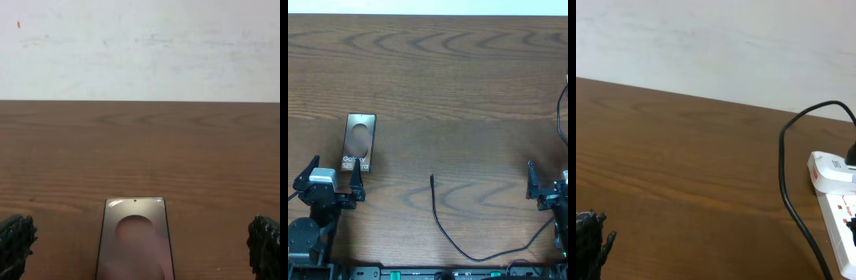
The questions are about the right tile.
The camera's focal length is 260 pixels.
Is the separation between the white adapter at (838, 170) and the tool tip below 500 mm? Yes
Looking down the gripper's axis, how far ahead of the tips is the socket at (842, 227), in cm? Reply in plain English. The forward offset of the socket at (842, 227) from the gripper's fingertips along the gripper's axis is 15.3 cm.
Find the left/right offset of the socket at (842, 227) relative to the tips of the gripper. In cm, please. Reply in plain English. In the left-right direction, the socket at (842, 227) is displaced from the claw by 13.8 cm to the right.
